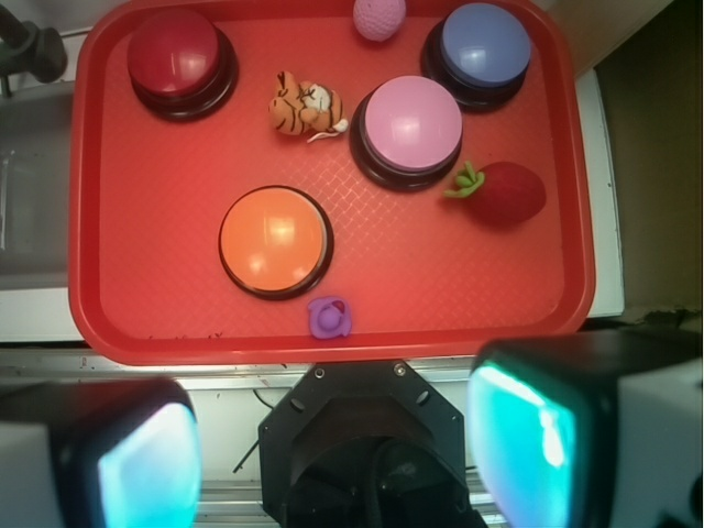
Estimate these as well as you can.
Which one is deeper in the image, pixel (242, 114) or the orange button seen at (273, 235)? Pixel (242, 114).
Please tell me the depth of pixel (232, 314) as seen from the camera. 11.2 in.
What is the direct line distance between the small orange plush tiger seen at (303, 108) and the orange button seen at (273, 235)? 3.9 in.
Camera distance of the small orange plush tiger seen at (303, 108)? 10.4 in.
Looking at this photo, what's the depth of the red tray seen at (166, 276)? 11.2 in.
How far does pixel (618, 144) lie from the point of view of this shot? 11.7 in.
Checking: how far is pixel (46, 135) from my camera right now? 11.7 in.
